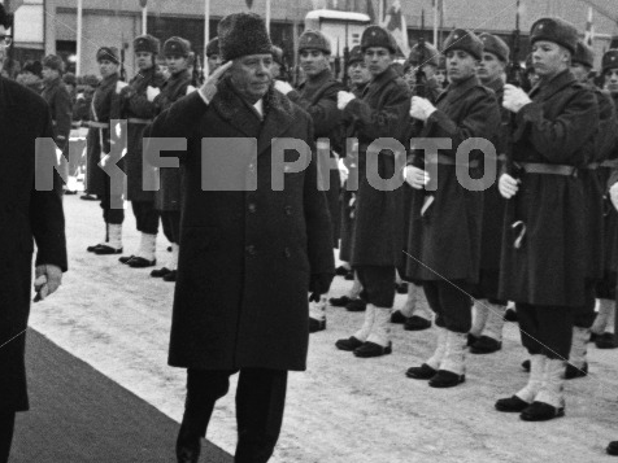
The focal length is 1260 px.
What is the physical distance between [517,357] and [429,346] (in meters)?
0.63

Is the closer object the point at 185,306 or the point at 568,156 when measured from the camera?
the point at 185,306

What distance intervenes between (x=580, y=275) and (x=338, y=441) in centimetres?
169

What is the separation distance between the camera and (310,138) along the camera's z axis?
231 inches

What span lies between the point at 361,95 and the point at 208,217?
447cm

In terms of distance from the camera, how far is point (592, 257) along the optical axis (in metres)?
7.62

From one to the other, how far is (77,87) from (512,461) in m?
19.3

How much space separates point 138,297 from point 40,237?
18.6 ft

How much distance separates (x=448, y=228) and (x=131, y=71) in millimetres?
21135

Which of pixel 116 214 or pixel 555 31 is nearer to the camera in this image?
pixel 555 31

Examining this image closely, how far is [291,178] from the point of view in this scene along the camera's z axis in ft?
18.0

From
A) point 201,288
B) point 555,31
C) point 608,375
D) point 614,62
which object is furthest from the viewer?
point 614,62

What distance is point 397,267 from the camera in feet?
29.2

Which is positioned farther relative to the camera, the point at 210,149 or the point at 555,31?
the point at 555,31

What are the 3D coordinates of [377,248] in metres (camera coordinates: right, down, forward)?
(0.47, 0.12, 8.78)

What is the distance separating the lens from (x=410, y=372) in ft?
25.4

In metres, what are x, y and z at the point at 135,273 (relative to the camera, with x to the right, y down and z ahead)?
(-1.63, 0.39, 11.87)

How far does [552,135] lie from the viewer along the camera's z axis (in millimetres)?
6731

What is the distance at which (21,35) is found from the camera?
85.1 ft

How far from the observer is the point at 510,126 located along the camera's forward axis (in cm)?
708

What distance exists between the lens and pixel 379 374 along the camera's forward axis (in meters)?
7.85

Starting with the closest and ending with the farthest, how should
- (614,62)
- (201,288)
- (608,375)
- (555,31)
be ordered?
1. (201,288)
2. (555,31)
3. (608,375)
4. (614,62)

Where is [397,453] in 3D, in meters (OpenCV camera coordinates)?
(0.42, 1.04, 6.01)
